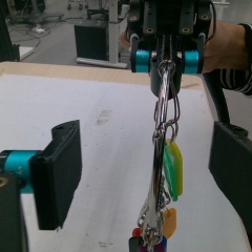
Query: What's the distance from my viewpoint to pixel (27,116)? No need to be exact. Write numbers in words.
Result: seventeen inches
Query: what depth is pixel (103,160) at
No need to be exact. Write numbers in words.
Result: fourteen inches
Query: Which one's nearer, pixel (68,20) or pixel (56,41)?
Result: pixel (56,41)
